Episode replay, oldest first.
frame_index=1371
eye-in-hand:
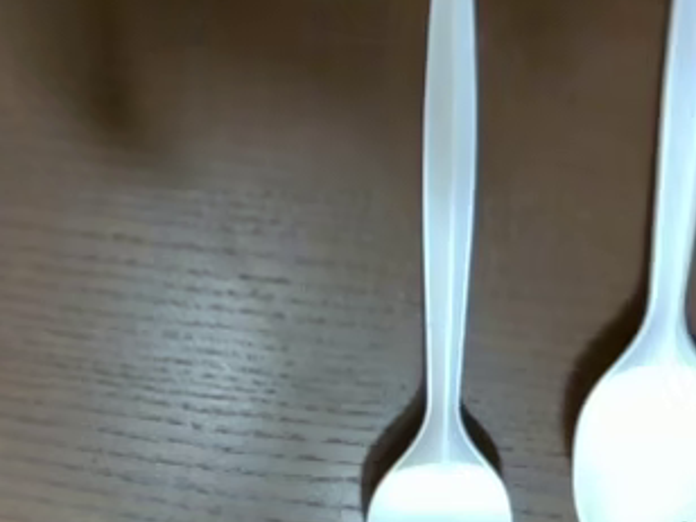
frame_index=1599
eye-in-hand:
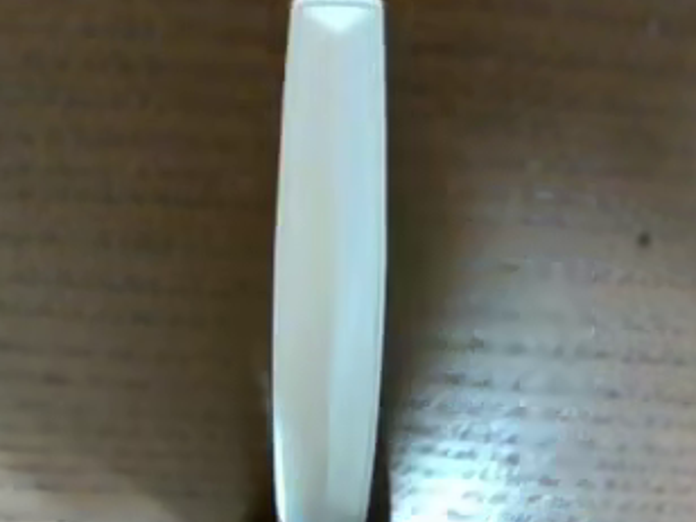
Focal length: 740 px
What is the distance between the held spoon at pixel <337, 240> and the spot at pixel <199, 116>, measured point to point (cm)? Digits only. 1.8
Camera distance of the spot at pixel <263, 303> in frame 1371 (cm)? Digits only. 17.4
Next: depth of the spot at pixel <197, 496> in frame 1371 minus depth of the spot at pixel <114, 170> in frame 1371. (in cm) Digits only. 2.5
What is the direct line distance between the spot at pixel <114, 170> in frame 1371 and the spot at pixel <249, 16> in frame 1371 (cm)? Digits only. 4.5
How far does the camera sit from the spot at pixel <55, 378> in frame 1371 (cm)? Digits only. 17.7
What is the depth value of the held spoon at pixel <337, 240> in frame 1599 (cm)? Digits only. 7.4
